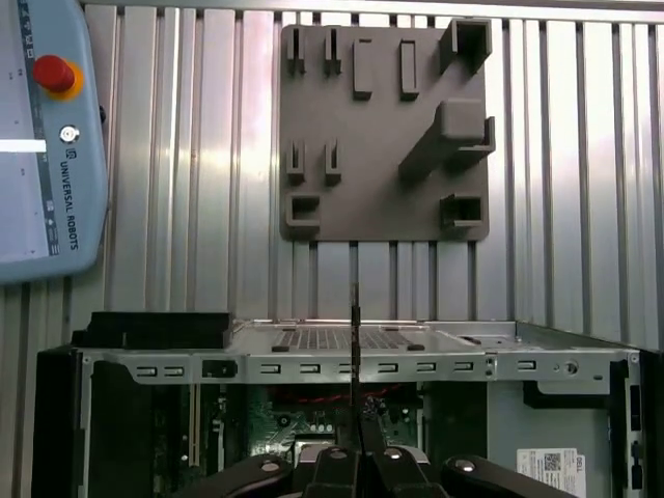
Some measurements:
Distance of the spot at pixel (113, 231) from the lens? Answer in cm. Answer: 40.0 cm
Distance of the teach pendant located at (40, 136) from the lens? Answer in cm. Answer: 36.7 cm
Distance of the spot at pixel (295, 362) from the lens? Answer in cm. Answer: 23.0 cm
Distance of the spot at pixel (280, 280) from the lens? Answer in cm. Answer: 40.3 cm
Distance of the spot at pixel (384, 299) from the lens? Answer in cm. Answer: 40.7 cm
